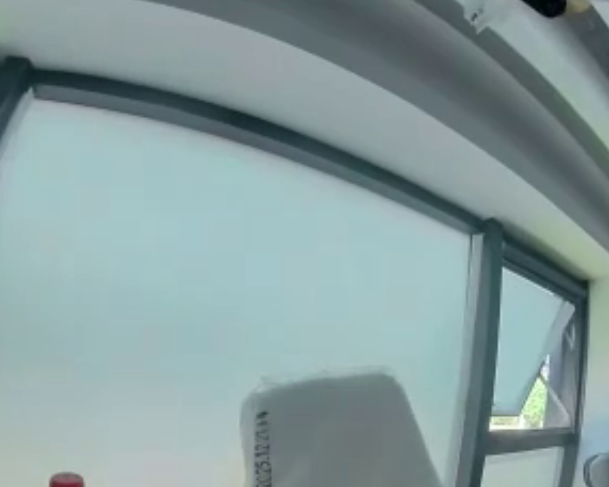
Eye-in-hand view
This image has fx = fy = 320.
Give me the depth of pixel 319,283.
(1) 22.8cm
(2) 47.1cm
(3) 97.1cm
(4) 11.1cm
3
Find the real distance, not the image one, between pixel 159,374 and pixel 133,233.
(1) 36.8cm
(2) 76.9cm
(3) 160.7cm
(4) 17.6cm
1
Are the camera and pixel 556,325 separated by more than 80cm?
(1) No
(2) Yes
2
